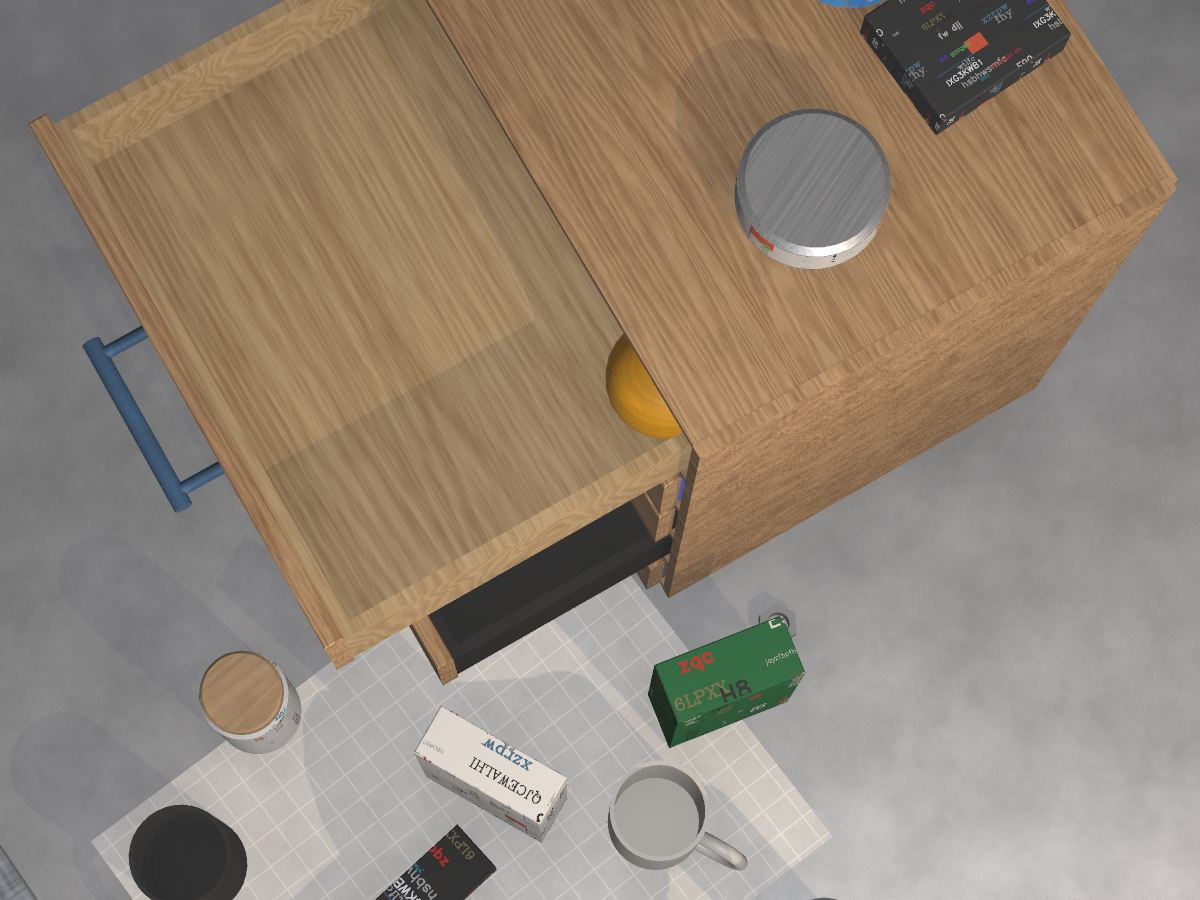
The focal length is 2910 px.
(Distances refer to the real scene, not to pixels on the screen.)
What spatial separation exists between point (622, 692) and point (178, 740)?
319 mm

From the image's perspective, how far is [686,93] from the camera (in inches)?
64.87

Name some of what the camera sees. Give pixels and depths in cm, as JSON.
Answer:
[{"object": "can", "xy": [812, 188], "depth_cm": 160.1}, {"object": "mug", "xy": [664, 818], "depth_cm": 206.7}]

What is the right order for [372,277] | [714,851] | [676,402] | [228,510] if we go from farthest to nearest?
[228,510], [714,851], [372,277], [676,402]

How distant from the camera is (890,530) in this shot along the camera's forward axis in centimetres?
211.5

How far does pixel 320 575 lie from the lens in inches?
63.64

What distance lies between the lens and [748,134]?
164.3 cm

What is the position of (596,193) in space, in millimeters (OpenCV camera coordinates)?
(-2, -144, 1635)

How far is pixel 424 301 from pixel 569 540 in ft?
1.068

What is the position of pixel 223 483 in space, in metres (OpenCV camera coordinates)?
(-0.274, 0.024, 2.117)

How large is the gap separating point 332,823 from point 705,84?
67.8 centimetres

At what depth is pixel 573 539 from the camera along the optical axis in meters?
1.998

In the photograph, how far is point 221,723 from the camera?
1956 mm

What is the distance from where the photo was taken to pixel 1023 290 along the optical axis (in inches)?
66.14

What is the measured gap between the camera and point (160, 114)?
67.69 inches

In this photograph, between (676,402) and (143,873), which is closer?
(676,402)

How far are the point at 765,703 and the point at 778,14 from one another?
22.27 inches

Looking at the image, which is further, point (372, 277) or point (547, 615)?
point (547, 615)
